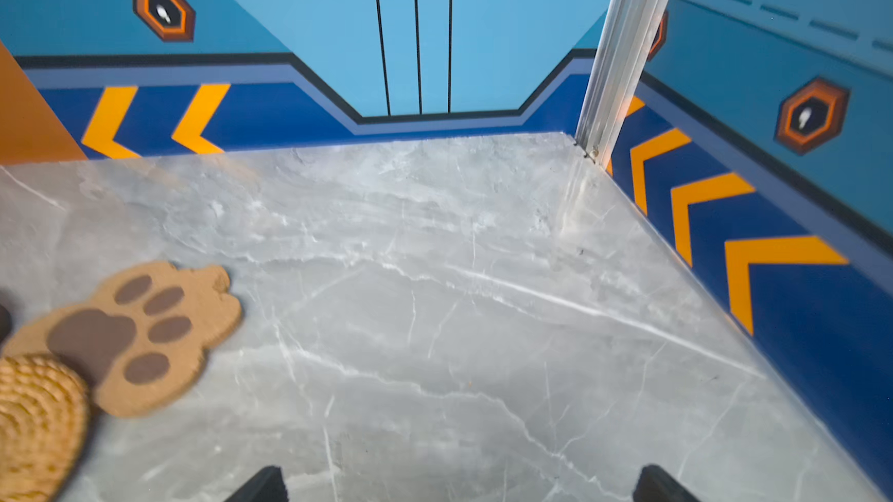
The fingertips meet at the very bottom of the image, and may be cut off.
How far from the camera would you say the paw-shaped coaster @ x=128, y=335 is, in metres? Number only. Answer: 0.217
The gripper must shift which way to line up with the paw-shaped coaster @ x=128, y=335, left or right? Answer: left
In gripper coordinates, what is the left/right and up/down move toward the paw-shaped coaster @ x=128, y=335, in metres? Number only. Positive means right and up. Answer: (-0.208, -0.036)
